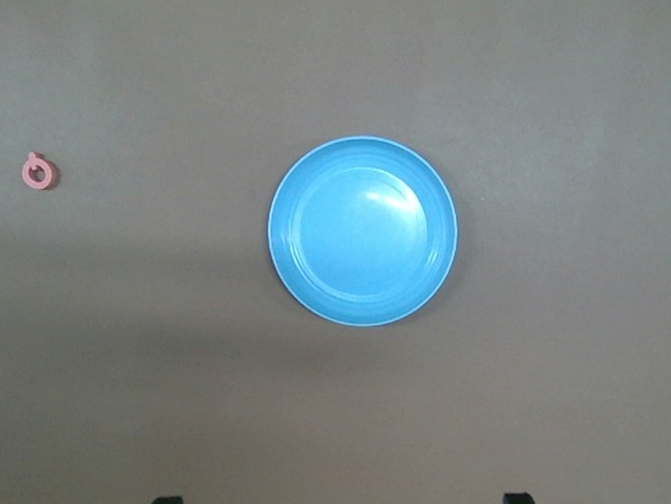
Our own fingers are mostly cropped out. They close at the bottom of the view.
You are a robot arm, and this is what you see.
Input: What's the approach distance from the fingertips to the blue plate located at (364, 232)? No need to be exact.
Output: 17 in
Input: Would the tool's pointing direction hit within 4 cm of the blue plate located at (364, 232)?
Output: nope
